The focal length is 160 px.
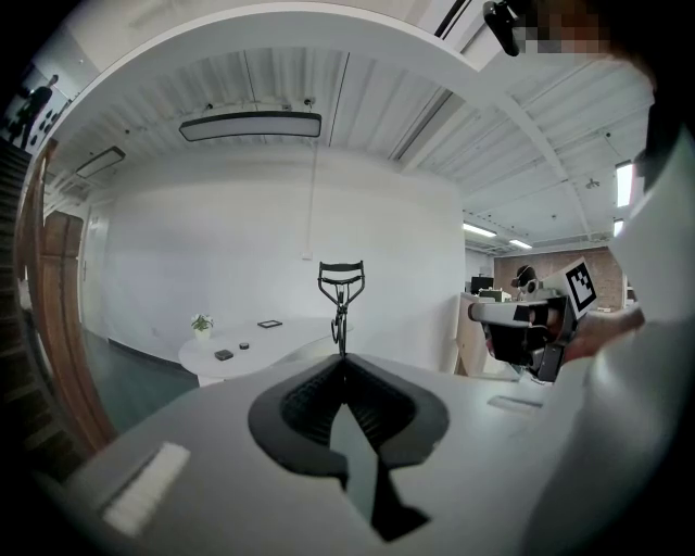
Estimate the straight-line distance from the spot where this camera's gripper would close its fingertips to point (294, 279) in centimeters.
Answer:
144.8

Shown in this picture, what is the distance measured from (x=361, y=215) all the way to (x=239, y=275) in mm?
1327

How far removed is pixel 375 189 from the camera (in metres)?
1.669

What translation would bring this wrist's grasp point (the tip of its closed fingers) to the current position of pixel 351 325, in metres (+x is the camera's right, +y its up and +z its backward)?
(0.039, -0.357, -1.220)

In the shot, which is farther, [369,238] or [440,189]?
[440,189]

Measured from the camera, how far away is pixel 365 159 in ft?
5.442

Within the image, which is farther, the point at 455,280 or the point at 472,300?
the point at 455,280

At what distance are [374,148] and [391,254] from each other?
4.186 feet

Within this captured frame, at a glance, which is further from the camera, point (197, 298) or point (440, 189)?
point (440, 189)

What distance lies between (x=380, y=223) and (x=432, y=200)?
85.6 centimetres

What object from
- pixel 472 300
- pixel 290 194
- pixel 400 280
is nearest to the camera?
pixel 472 300

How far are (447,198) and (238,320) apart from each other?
113.16 inches

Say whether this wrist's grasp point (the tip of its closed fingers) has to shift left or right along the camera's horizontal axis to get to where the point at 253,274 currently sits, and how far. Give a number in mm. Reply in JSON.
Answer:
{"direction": "left", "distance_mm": 858}

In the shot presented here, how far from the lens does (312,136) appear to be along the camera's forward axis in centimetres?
105.0

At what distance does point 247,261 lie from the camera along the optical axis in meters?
1.390

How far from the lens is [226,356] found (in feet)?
1.879

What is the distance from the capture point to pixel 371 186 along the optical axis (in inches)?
65.51

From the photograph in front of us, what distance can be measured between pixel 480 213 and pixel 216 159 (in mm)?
4603

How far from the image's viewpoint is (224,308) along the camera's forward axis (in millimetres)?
1330

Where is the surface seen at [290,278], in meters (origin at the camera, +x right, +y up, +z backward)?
(-0.509, -0.023, -1.469)

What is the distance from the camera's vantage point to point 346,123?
126.0 centimetres

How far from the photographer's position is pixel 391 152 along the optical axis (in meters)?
1.654

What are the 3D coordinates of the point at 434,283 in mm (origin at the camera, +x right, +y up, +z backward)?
(1055, -93, -1795)

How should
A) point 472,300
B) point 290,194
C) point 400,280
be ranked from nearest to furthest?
point 472,300 < point 290,194 < point 400,280

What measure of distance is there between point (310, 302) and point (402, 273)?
3.286ft

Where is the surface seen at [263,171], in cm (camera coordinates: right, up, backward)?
(-85.1, 109.1, -142.5)

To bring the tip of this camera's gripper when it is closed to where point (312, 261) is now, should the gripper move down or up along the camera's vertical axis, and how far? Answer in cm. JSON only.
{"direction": "up", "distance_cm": 19.4}
